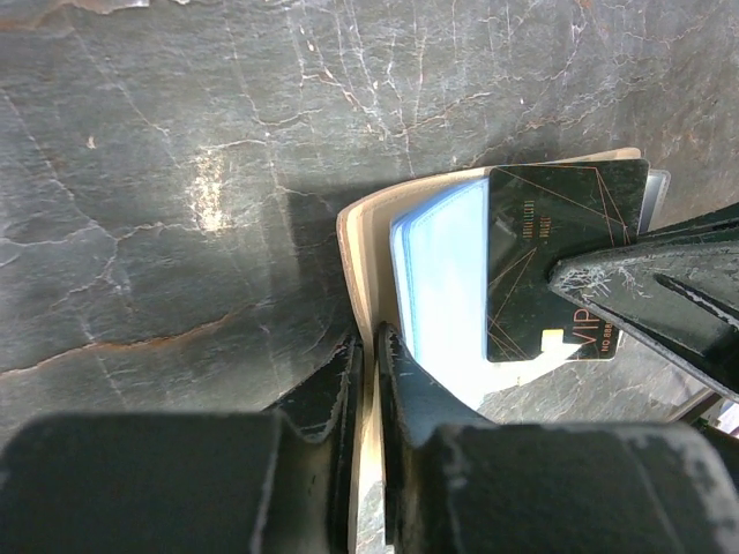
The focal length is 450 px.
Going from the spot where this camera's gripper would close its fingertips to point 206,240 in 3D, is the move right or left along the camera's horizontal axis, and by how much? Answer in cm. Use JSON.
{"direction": "left", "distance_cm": 4.1}

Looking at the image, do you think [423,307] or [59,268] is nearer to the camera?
[59,268]

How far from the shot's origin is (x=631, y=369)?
33.4 centimetres

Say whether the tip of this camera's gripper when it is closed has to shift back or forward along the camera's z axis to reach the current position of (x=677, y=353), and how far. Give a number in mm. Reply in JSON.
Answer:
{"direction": "forward", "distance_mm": 19}

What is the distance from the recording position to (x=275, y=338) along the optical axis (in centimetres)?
13.5

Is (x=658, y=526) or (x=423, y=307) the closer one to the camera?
(x=658, y=526)

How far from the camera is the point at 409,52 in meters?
0.133

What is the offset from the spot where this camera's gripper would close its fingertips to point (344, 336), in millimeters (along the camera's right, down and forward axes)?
(-9, 0, 2)

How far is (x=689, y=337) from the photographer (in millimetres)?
171

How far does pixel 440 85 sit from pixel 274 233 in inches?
2.83

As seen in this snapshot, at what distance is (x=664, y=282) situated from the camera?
0.163 metres

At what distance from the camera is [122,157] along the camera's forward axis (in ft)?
0.318

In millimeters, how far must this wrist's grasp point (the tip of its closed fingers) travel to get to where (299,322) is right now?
25

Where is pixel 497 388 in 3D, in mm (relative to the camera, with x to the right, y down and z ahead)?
(58, 53, 218)

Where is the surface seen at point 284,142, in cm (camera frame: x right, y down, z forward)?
(-2.4, -3.6, 11.8)

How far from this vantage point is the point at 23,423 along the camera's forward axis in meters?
0.101

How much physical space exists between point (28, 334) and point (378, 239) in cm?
8.9

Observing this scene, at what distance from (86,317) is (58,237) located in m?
0.019

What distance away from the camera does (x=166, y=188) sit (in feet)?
0.341

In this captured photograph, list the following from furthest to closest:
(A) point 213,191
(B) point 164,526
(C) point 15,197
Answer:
(A) point 213,191
(C) point 15,197
(B) point 164,526

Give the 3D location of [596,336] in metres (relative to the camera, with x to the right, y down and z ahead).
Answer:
(0.091, 0.024, 0.186)

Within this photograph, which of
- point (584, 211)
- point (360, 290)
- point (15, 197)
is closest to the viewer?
point (15, 197)

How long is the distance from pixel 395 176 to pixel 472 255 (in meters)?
0.043

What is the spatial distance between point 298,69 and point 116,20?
41 millimetres

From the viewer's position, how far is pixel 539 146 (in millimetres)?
184

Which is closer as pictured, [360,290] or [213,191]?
[213,191]
